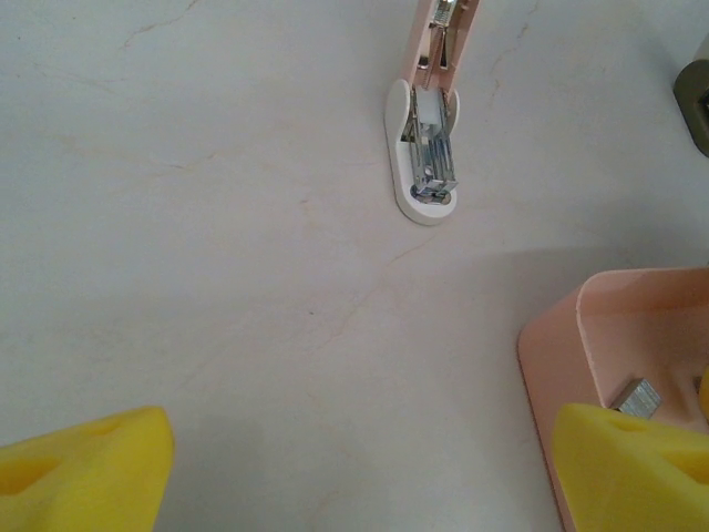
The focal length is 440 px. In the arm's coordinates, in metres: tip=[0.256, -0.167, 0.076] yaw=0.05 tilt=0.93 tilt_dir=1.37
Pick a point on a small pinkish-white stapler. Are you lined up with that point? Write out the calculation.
Small pinkish-white stapler: pixel (427, 155)
Where the gripper would land if lowered vertically: (306, 443)
Error right in the picture ≈ 0.045 m
Error up in the picture ≈ 0.116 m
Picture right, in the arm's axes = (cos(yaw), sin(yaw)) = (cos(0.05), sin(0.05)) = (0.999, 0.050)
Picture up, in the arm's axes = (-sin(yaw), cos(yaw)) = (-0.050, 0.999)
Move = error right × picture right + error up × picture up = 0.045 × (0.999, 0.050) + 0.116 × (-0.050, 0.999) = (0.039, 0.118) m
Goal = tip + move = (0.256, -0.167) + (0.039, 0.118) = (0.295, -0.049) m
Distance to move = √(0.039² + 0.118²) = 0.124 m
Lined up (within 0.02 m)? 0.124 ≥ 0.02, so no
